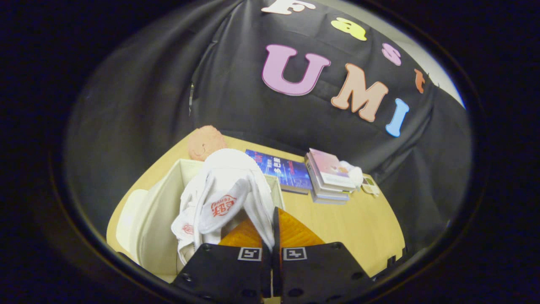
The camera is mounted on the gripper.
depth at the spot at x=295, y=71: 22.0 inches
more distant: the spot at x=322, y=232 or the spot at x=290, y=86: The spot at x=290, y=86
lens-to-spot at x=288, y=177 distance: 18.7 inches
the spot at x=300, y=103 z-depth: 26.1 inches
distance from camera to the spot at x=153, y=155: 21.1 inches
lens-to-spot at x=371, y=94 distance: 22.9 inches
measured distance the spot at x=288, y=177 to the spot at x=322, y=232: 9.6 inches
